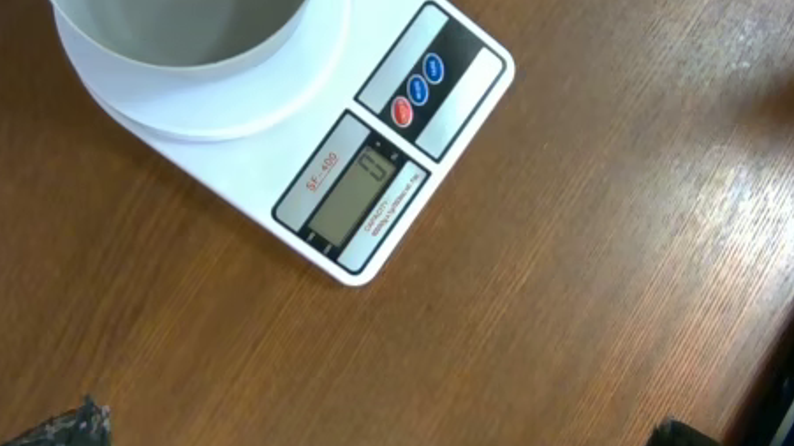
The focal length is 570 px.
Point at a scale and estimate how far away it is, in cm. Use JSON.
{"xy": [324, 136], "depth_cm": 29.3}
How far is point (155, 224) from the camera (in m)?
0.307
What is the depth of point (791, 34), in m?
0.337
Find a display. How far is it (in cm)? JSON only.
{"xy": [368, 175], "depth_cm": 29.8}
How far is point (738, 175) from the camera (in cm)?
33.0
